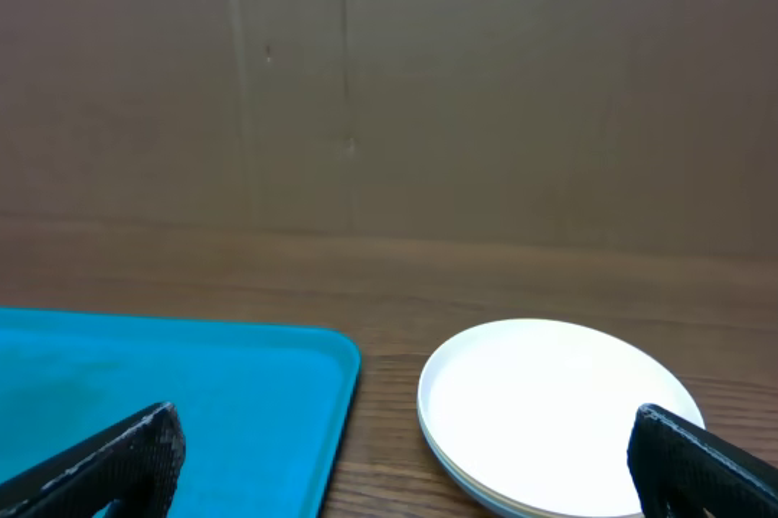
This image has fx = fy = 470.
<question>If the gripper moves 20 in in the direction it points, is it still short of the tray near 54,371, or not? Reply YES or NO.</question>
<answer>NO</answer>
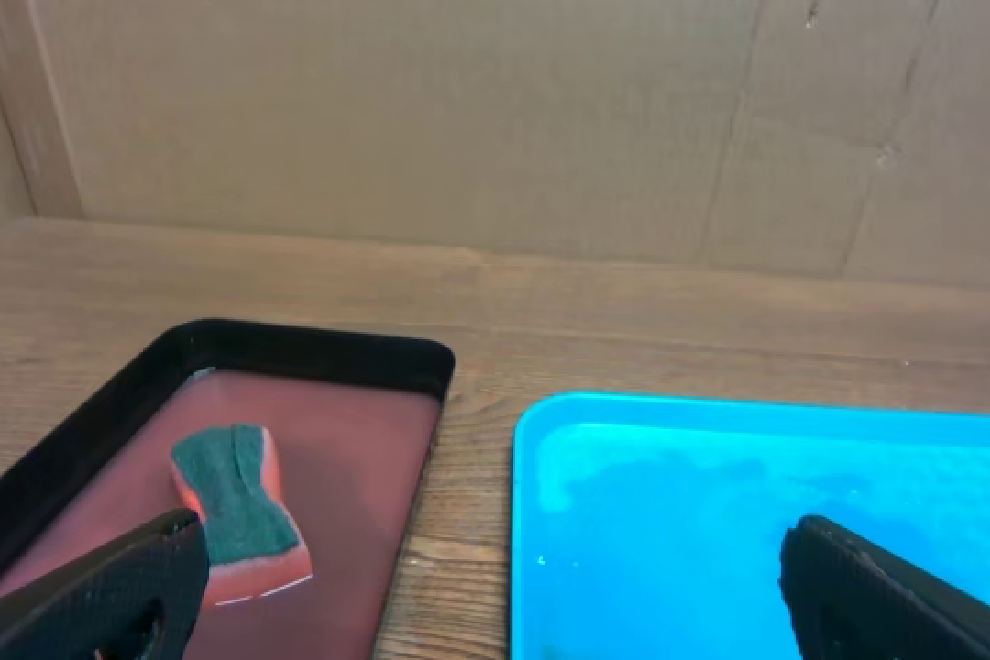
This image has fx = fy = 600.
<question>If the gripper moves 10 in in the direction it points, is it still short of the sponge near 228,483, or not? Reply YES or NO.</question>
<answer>NO</answer>
